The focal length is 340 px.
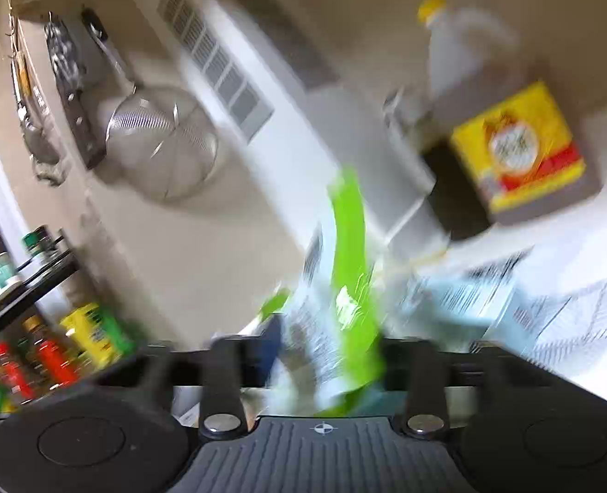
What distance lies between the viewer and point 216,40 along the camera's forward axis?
412mm

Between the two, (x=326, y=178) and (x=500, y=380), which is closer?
(x=500, y=380)

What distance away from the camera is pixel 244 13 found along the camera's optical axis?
0.39m

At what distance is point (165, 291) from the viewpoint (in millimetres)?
435

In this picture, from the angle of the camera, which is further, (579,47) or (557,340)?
(579,47)

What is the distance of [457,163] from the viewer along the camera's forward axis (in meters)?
0.35

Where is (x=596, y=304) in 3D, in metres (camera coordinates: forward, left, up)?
(0.140, -0.160, -0.034)

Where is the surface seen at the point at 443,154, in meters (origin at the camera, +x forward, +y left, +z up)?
(0.359, -0.155, 0.103)

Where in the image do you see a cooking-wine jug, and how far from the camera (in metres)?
(513, 137), 0.272 metres

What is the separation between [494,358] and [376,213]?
0.35 m

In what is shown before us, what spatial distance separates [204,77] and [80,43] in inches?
8.46

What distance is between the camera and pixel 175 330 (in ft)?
1.42

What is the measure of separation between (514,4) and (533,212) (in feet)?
0.79

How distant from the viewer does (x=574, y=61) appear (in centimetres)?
25.5

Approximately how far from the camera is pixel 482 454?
4.4 cm

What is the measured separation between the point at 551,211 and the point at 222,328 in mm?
424

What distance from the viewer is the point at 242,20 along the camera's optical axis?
15.35 inches

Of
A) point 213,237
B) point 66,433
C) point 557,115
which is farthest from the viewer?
point 213,237
